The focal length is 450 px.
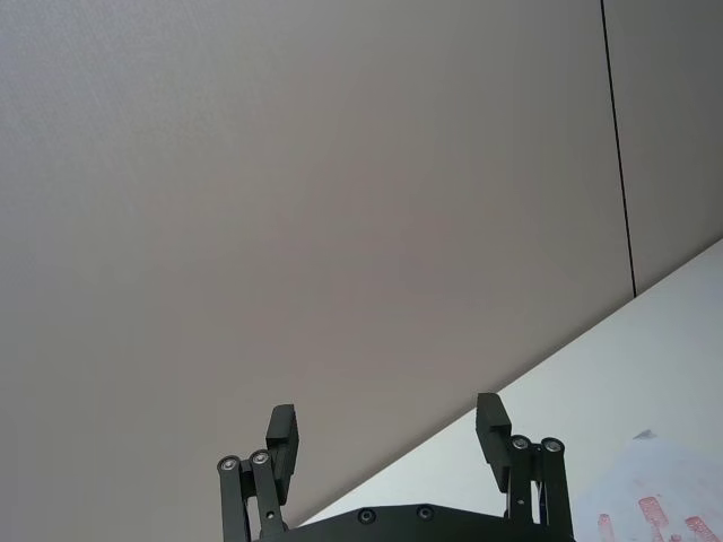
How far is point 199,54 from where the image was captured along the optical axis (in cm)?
28.3

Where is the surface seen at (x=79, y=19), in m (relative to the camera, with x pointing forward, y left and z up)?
(0.251, 0.162, 0.139)

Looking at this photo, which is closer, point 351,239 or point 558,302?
point 351,239

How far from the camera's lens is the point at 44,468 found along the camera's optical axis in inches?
10.74

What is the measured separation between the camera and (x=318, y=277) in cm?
34.4

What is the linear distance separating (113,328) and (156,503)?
0.13m

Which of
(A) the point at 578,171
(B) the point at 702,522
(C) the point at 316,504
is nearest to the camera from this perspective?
(B) the point at 702,522

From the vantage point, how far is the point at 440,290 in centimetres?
40.3

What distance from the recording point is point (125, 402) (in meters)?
0.29

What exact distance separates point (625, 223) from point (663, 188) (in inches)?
3.43

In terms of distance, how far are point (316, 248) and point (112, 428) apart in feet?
0.60

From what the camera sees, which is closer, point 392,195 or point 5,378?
point 5,378

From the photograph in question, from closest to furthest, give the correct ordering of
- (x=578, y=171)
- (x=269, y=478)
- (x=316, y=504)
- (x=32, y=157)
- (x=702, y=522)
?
(x=269, y=478) < (x=32, y=157) < (x=702, y=522) < (x=316, y=504) < (x=578, y=171)

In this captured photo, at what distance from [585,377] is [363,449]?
0.23 m

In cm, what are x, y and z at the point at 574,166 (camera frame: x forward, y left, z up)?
(46.7, -22.3, 10.3)

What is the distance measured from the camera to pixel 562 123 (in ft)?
1.47

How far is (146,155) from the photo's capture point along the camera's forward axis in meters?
0.28

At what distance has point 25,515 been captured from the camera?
10.68 inches

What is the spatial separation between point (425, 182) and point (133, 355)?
0.843 feet

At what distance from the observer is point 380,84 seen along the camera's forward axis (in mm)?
347

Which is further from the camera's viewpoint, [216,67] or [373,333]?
[373,333]

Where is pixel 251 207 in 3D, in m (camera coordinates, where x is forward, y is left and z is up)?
(0.312, 0.078, 0.040)

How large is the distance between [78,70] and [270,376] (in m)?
0.23
